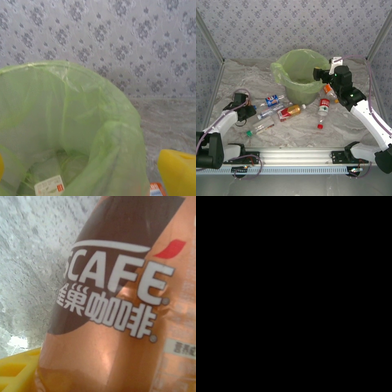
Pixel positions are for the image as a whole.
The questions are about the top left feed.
In the direction the gripper is pointing, how far off is the white printed label located at (48, 185)?
Options: 15.4 centimetres | 7.2 centimetres
-> 15.4 centimetres
How much should the hand move in the plane at right angles to the fingers to point right at the white printed label located at (48, 185)?
Options: right: 6.3 centimetres / up: 23.8 centimetres | right: 6.3 centimetres / down: 23.8 centimetres | left: 6.3 centimetres / down: 23.8 centimetres | left: 6.3 centimetres / up: 23.8 centimetres
-> left: 6.3 centimetres / down: 23.8 centimetres
